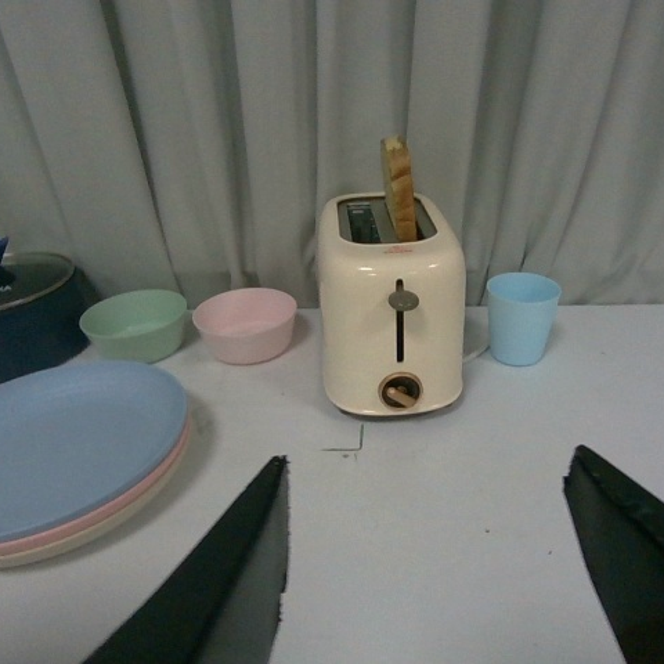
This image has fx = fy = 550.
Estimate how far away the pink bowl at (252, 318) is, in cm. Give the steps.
Physical span ≈ 11.2 cm
Edge pixels: (197, 326), (292, 326)
Span in pixels = 292 - 197 = 95 px
Distance = focal length · physical span / span in pixels = 550 · 11.2 / 95 = 64.8 cm
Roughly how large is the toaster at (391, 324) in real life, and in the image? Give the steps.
Physical span ≈ 18.0 cm
Edge pixels: (391, 224), (391, 415)
Span in pixels = 415 - 224 = 191 px
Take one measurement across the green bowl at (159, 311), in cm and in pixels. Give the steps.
Physical span ≈ 11.5 cm
Edge pixels: (80, 325), (183, 325)
Span in pixels = 183 - 80 = 103 px
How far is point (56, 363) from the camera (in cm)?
62.7
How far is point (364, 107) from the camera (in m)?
0.580
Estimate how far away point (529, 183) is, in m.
0.616
